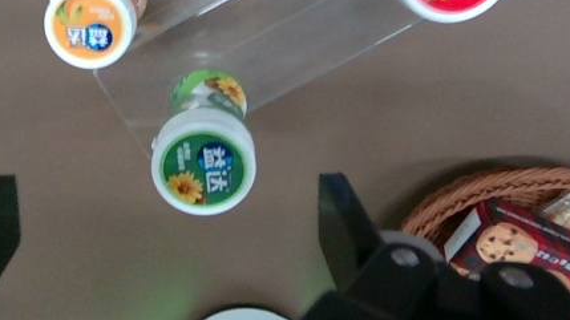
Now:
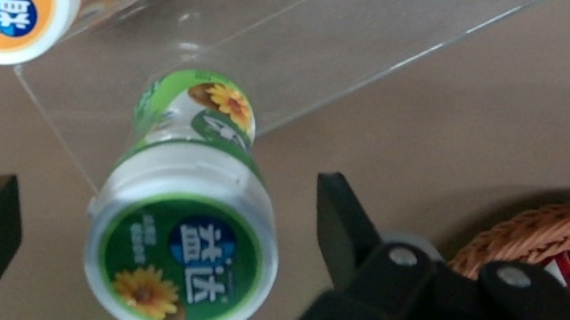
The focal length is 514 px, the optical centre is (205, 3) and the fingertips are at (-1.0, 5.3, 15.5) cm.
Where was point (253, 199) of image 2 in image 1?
[241, 135]
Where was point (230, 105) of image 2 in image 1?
[230, 90]
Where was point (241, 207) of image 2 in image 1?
[235, 139]
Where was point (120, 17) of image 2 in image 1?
[159, 38]
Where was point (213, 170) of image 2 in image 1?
[219, 120]
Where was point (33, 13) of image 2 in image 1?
[110, 37]
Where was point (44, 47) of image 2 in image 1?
[116, 57]
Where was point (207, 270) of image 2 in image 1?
[218, 173]
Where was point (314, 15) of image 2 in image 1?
[286, 35]
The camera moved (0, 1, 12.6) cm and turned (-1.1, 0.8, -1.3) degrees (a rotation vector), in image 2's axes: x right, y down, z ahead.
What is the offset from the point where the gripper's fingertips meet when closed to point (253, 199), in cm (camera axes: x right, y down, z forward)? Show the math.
In image 1: (241, 135)
Lens distortion: small
Corrected for the turn = (241, 135) rotated by (1.1, -0.8, 1.3) degrees = (231, 125)
Disparity in y = 125 - 199 = -74 px
Pixels from centre = 125 - 3 = 122 px
Depth = (focal length * move down - pixels from centre * move ahead) / disparity = (514 * 1 - 122 * 12.6) / (-74) = (514 - 1537.2) / (-74) = -1023.2 / (-74) = 13.8 cm
Right of the camera = (x - centre x) * depth / focal length = (253 - 205) * 13.8 / 514 = 1.3 cm
Down from the camera = (y - centre y) * depth / focal length = (199 - 3) * 13.8 / 514 = 5.3 cm
Offset = (right, down, depth) - fingertips = (1.3, 5.3, 13.8) - (-1.0, 5.3, 15.5) = (2.3, 0.0, -1.7) cm
Would the fingertips close on that exact spot? maybe
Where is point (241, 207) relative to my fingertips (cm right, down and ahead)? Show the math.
In image 1: (235, 139)
Lens distortion: small
Corrected for the turn = (235, 139) rotated by (1.1, -0.8, 1.3) degrees = (225, 129)
Disparity in y = 129 - 207 = -78 px
Pixels from centre = 129 - 3 = 126 px
Depth = (focal length * move down - pixels from centre * move ahead) / disparity = (514 * 1 - 126 * 12.6) / (-78) = (514 - 1587.6) / (-78) = -1073.6 / (-78) = 13.8 cm
Right of the camera = (x - centre x) * depth / focal length = (241 - 205) * 13.8 / 514 = 1.0 cm
Down from the camera = (y - centre y) * depth / focal length = (207 - 3) * 13.8 / 514 = 5.5 cm
Offset = (right, down, depth) - fingertips = (1.0, 5.5, 13.8) - (-1.0, 5.3, 15.5) = (2.0, 0.2, -1.7) cm
Would the fingertips close on that exact spot? yes
